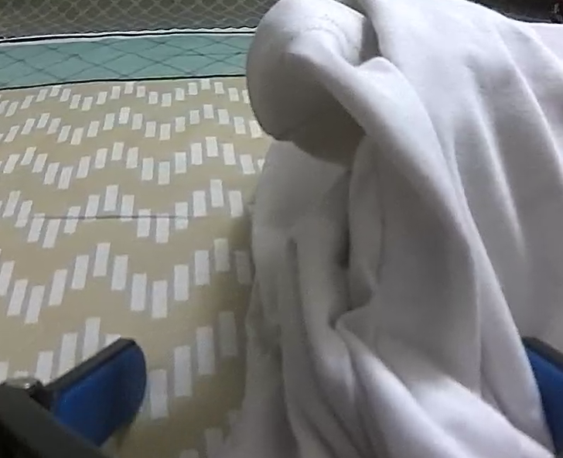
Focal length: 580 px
(1) What's the front-to-back distance from the point at (400, 142) to the point at (59, 63), relative to the camera?
Solution: About 22.9 cm
(2) Is the point at (220, 283) further back in the scene than the point at (209, 127)? True or false?
Solution: False
(3) Let me know the depth of the point at (45, 369).
Solution: About 16.0 cm
(4) what is distance of the point at (114, 290) to the camera
Solution: About 18.8 cm
